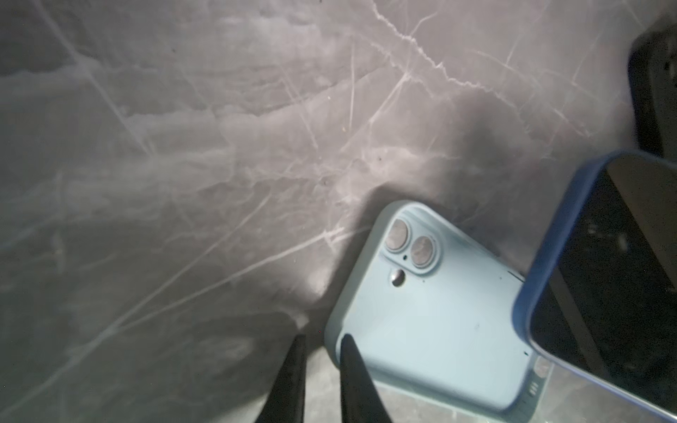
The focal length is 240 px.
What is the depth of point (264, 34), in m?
0.087
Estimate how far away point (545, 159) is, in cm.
14.4
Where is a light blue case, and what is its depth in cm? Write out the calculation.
Position in the image: (440, 345)
Edges: (417, 396), (482, 247)
Apparent size = √((482 - 417)² + (396 - 247)²) = 163 px
Physical size ≈ 8.0 cm
Depth = focal length · physical size / apparent size = 240 · 8.0 / 163 = 11.8 cm
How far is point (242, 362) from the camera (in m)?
0.093
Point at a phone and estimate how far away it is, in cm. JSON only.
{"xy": [596, 309], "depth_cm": 7.7}
